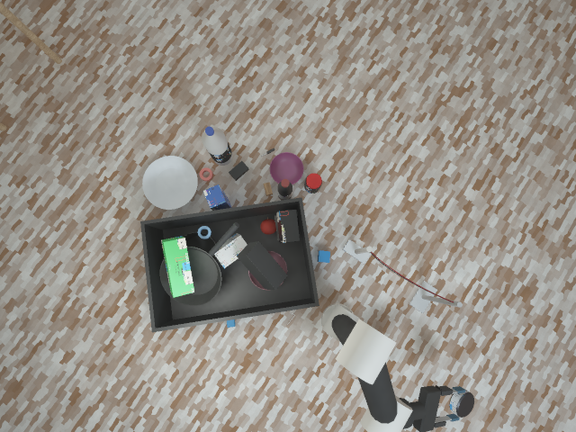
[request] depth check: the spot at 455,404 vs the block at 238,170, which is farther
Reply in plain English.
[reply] Looking at the spot at 455,404 and the block at 238,170, the one further back is the block at 238,170.
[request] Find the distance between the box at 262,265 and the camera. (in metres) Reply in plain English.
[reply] In camera coordinates, the box at 262,265 has a depth of 1.4 m.
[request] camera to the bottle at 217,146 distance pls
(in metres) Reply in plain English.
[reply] Along the camera's viewing axis, the bottle at 217,146 is 1.4 m out.
